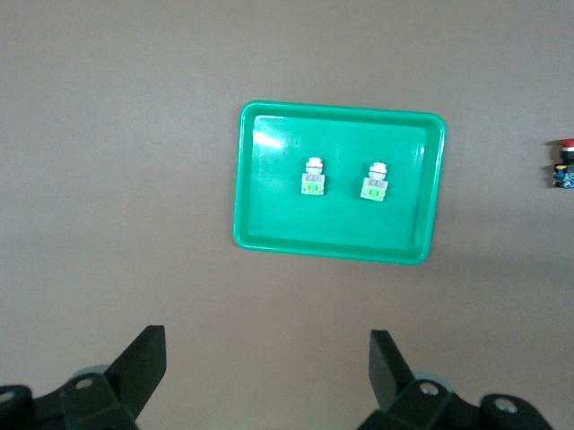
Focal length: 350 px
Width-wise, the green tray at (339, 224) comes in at 34 cm.
